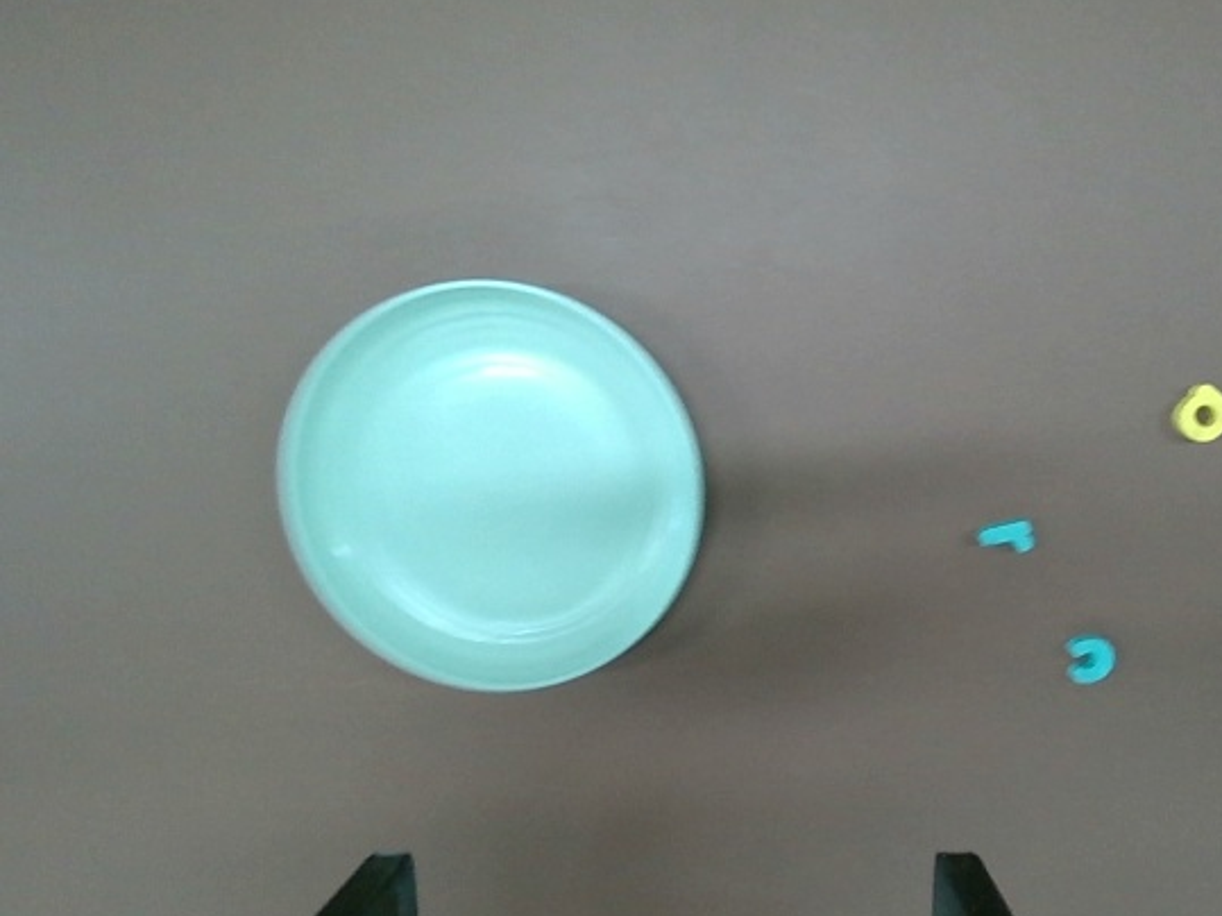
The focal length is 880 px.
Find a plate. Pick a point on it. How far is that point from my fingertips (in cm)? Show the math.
Where the fingertips would meet: pixel (677, 872), depth ≈ 16.4 cm
Plate: pixel (490, 475), depth ≈ 43.4 cm
Forward = object depth − fingertip depth = 43.4 − 16.4 = 27.0 cm
Right of the fingertips ≈ -10.9 cm
Down from the fingertips ≈ -9.4 cm
Total distance = √(forward² + right² + down²) = √(27.0² + (-10.9)² + (-9.4)²) = 30.6 cm
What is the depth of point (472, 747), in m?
0.47
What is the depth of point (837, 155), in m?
0.41
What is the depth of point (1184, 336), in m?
0.43
